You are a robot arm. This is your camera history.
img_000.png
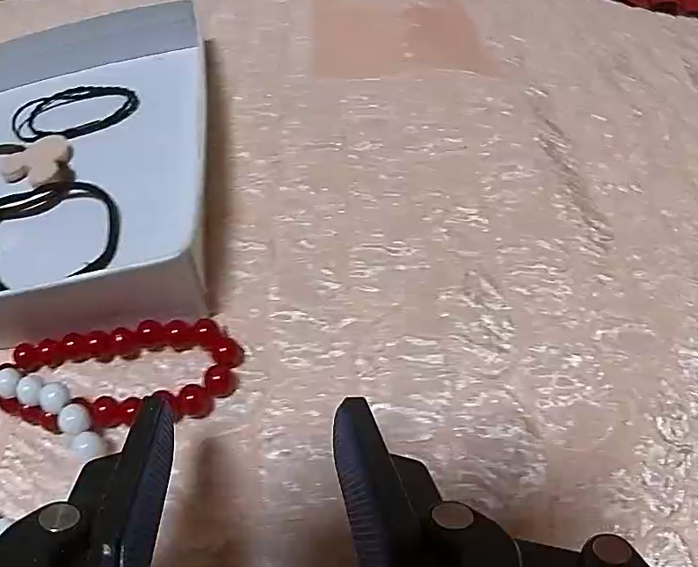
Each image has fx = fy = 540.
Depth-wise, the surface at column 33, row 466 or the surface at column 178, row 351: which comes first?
I'd say the surface at column 33, row 466.
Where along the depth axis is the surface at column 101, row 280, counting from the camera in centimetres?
Roughly 14.6 cm.
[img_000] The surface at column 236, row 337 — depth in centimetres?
It's 16.9 cm away.
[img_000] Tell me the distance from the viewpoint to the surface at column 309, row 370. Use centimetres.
About 16.1 cm from the camera.
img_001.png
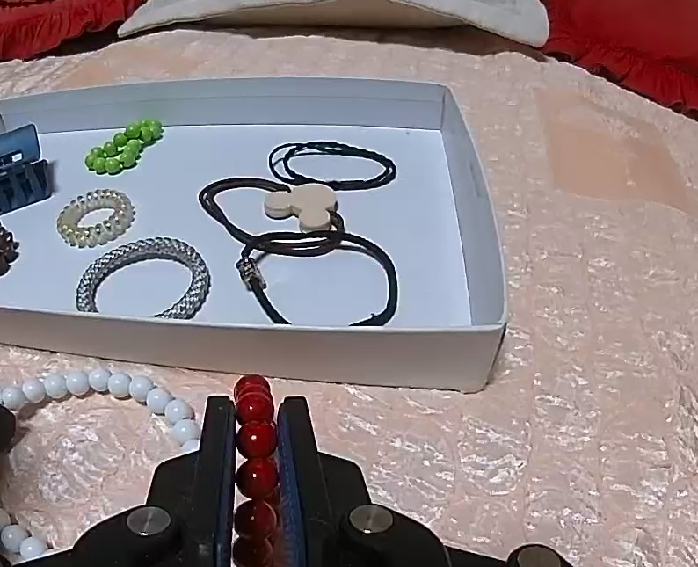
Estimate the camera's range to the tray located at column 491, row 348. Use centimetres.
17.9 cm from the camera.
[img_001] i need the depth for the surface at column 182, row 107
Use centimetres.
Approximately 34.0 cm.
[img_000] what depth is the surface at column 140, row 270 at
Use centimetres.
Somewhere near 14.7 cm.
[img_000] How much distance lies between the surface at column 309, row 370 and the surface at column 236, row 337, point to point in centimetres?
They're about 2.7 cm apart.
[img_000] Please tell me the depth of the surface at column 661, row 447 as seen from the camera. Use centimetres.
Somewhere near 14.2 cm.
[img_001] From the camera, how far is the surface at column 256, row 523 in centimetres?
Close to 9.9 cm.
